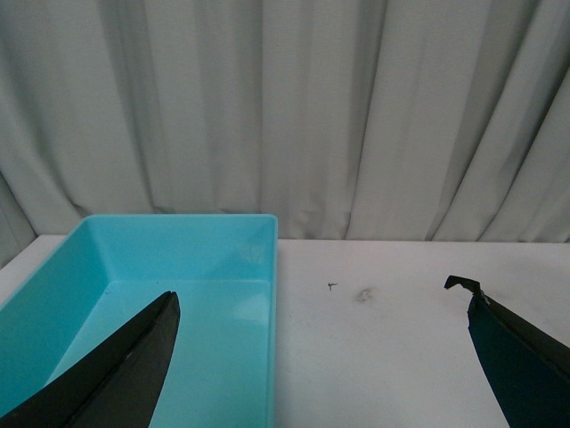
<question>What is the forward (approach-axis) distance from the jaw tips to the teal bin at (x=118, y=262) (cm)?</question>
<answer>30.6 centimetres</answer>
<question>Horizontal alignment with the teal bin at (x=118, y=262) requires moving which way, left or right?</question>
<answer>Left</answer>
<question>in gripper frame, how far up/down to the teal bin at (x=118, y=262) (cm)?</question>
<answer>Down by 21.9 centimetres</answer>
